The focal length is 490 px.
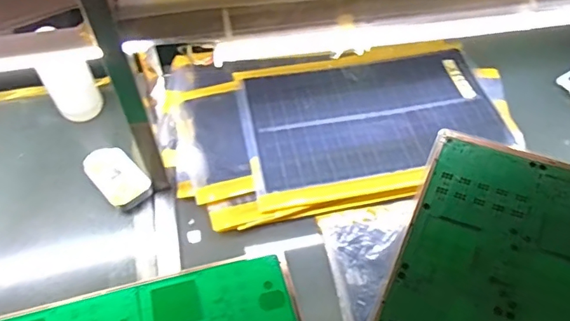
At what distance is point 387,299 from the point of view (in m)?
0.512

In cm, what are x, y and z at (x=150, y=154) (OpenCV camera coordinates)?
(-20.4, -0.9, 75.5)

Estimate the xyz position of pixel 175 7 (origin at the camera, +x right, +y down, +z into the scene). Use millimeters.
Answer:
(-122, -171, 557)

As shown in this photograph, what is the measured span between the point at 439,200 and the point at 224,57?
313 mm

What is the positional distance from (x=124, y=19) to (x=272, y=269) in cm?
38.3

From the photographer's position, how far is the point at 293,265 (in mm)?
710

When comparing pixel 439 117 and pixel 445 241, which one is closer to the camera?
pixel 445 241

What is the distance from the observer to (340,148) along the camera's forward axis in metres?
0.826

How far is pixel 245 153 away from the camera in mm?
811

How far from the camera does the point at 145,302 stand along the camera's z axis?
67.0 centimetres

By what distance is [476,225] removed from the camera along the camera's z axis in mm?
549

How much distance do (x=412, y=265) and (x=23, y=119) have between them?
2.243ft

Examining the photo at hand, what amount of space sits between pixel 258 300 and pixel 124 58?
0.360 metres

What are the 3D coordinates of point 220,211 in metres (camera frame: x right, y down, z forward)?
(-0.098, 0.078, 0.755)

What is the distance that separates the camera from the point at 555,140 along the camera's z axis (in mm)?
1018

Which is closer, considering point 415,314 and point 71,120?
point 415,314

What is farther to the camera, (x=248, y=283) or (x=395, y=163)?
(x=395, y=163)

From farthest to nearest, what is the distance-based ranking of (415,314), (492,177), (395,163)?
1. (395,163)
2. (492,177)
3. (415,314)

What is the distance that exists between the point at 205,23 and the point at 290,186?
305 millimetres

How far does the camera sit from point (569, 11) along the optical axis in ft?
2.139

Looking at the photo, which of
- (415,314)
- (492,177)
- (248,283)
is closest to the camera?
(415,314)

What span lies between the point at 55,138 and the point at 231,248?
0.357 metres

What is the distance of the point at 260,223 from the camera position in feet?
2.454
